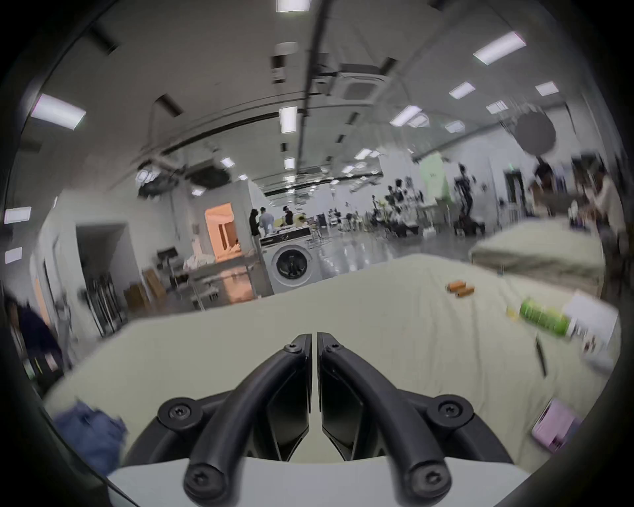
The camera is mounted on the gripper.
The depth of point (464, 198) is 10.1 feet.
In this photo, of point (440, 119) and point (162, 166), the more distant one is point (440, 119).
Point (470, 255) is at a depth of 4.1 feet.
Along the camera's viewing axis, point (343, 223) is 25.2 feet out.
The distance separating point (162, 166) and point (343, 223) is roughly 22.4 feet.
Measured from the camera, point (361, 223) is 25.4 feet away.
